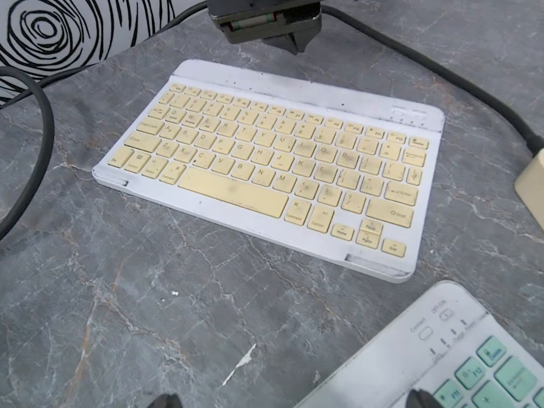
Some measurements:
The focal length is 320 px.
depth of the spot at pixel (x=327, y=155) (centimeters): 24
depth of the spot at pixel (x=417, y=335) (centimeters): 16
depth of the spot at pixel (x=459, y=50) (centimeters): 30
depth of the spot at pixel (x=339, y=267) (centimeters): 20
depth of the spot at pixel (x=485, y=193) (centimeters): 21
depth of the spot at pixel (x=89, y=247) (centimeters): 23
